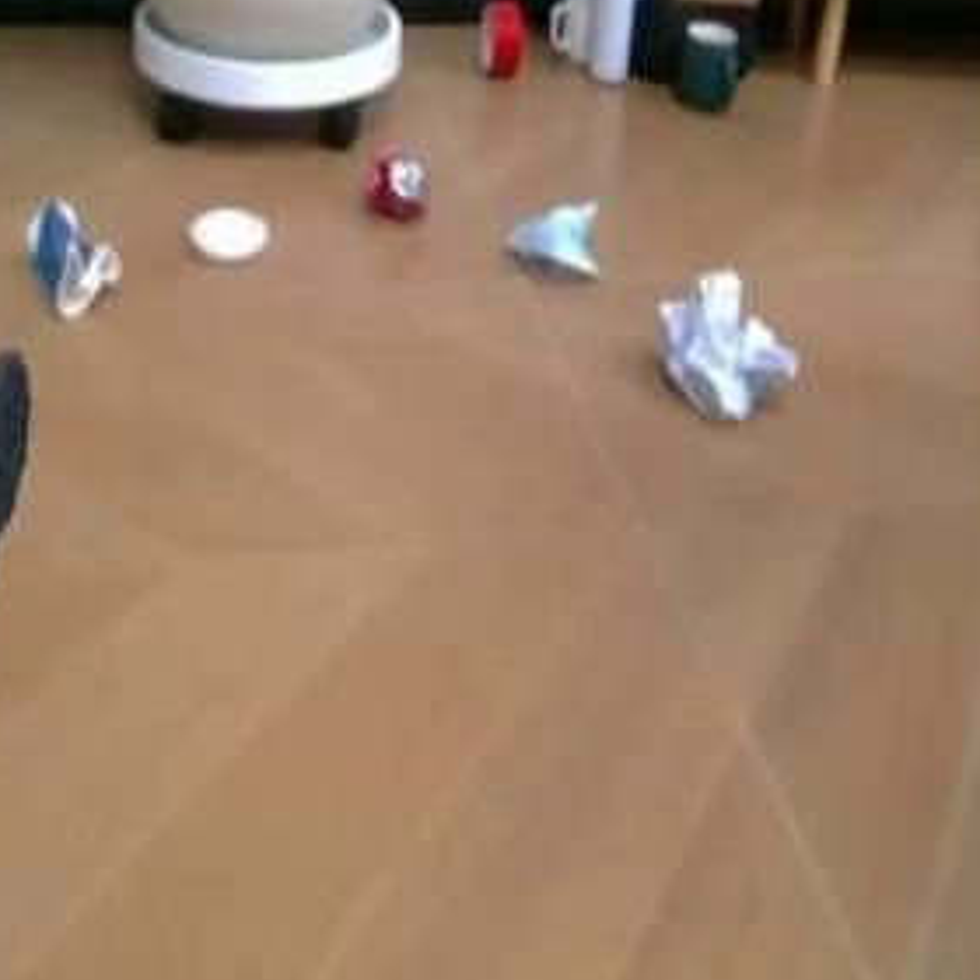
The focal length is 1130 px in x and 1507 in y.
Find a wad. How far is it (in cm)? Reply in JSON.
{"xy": [722, 348], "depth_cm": 110.8}
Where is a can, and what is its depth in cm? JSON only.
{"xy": [397, 187], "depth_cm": 137.5}
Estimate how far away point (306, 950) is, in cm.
66.7
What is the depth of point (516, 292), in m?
1.28
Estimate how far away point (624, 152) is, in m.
1.60
